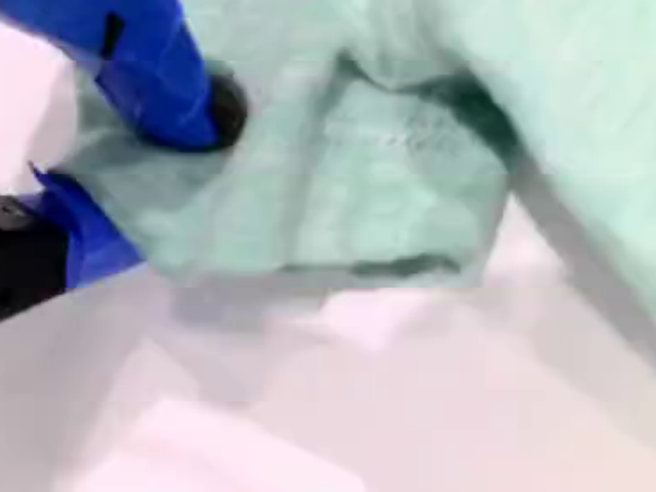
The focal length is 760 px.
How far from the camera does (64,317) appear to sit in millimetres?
146

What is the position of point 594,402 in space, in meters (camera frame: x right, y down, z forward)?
(0.034, 0.022, 0.102)

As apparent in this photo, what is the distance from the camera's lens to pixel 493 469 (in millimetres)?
107

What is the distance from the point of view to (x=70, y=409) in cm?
14.4

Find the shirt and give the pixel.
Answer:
(589, 18)

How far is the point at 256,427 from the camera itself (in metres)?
0.124

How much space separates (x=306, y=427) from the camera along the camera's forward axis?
0.392ft

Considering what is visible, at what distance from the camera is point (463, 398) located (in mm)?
109

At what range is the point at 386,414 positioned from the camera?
114mm

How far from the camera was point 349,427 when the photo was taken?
11.6 centimetres

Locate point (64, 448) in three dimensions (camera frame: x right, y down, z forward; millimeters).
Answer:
(-50, 42, 144)
